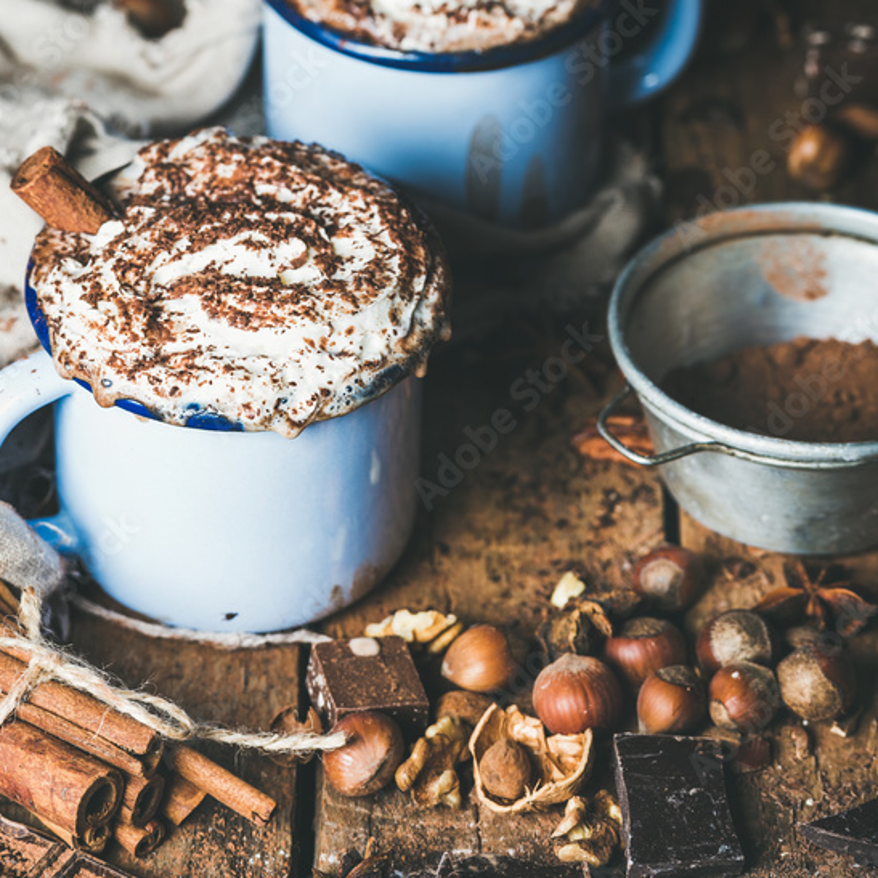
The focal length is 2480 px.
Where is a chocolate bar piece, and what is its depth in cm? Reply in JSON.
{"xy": [674, 808], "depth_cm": 50.1}
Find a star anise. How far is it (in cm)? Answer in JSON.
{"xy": [817, 599], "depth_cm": 54.6}
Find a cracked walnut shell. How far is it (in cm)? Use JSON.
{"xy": [541, 750], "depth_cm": 51.7}
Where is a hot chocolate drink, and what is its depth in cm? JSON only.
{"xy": [244, 286], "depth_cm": 51.3}
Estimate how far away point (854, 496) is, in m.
0.539
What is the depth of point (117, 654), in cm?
53.8
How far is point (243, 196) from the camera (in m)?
0.533
